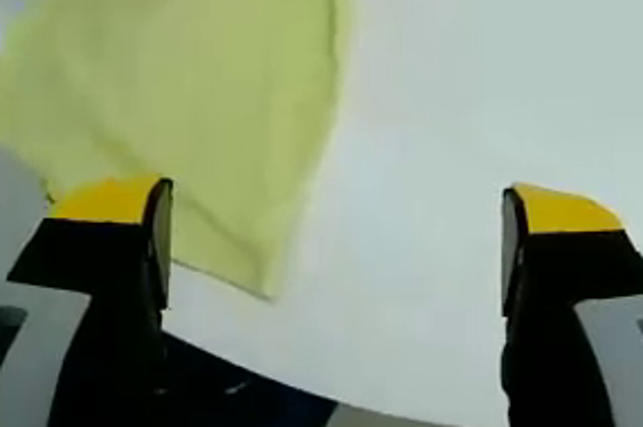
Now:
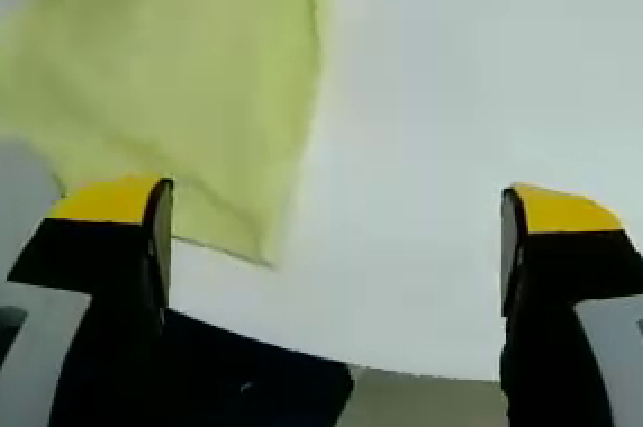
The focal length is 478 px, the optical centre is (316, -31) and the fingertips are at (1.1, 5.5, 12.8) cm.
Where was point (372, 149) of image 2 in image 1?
[381, 182]
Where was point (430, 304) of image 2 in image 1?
[431, 346]
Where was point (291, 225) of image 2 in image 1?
[295, 258]
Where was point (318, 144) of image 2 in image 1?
[328, 174]
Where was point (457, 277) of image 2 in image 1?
[459, 320]
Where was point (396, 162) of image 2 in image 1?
[405, 197]
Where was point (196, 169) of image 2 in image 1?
[200, 194]
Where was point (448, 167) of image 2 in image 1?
[456, 203]
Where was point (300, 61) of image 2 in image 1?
[315, 87]
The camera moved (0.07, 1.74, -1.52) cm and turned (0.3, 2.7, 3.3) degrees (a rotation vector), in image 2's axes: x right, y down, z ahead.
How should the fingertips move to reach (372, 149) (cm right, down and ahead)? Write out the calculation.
Same point in image 1: (381, 182)
Lens distortion: too large to triangulate
Depth ≈ 27.3 cm
Right of the camera ≈ 3.3 cm
Down from the camera ≈ 10.9 cm
From the fingertips = (right, down, depth) − fingertips = (3.3, 10.9, 27.3) − (1.1, 5.5, 12.8) = (2.2, 5.4, 14.5) cm
Between the fingers? no
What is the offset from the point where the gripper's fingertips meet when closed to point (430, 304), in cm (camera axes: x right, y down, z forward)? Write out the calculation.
Same point in image 1: (431, 346)
Lens distortion: too large to triangulate
Depth ≈ 19.6 cm
Right of the camera ≈ 5.8 cm
Down from the camera ≈ 17.2 cm
From the fingertips = (right, down, depth) − fingertips = (5.8, 17.2, 19.6) − (1.1, 5.5, 12.8) = (4.7, 11.7, 6.8) cm
Between the fingers? no
